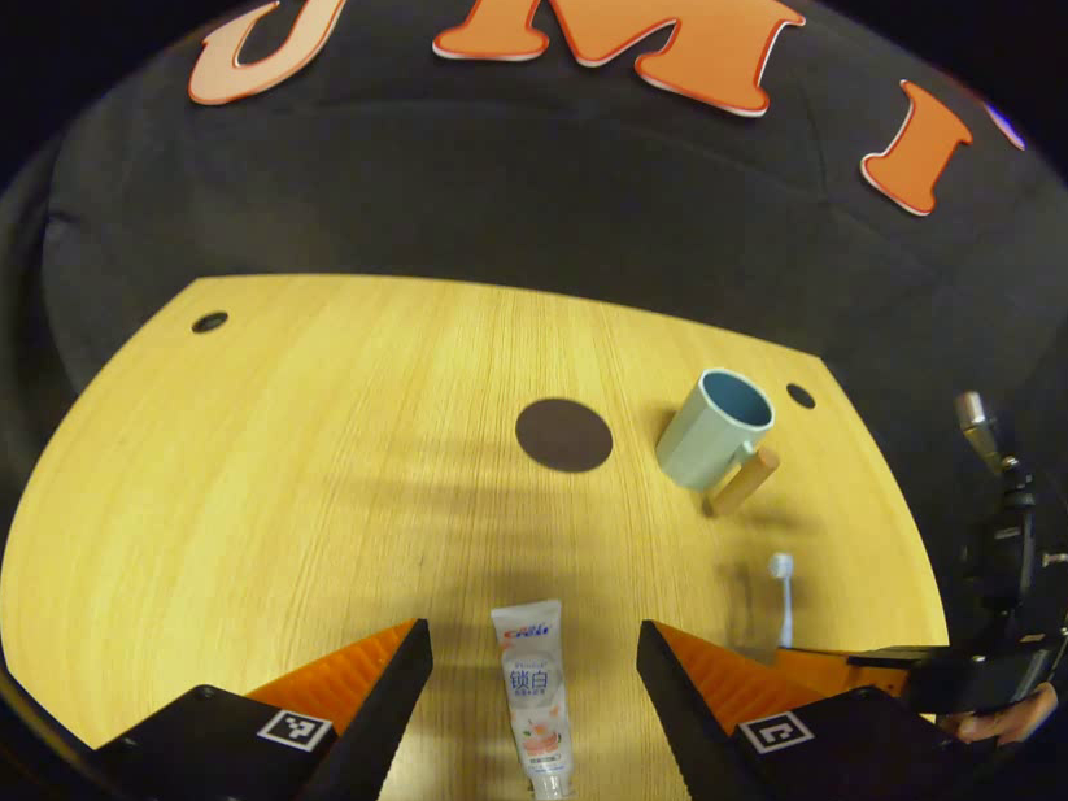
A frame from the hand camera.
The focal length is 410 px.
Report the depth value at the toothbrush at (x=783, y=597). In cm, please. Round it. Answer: Close to 35 cm.
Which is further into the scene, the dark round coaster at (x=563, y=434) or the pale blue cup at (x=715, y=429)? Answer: the dark round coaster
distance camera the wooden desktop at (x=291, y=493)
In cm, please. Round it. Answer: 32 cm or so.
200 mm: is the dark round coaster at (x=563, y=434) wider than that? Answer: no
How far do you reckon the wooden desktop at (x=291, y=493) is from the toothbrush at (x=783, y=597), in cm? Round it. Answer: approx 49 cm
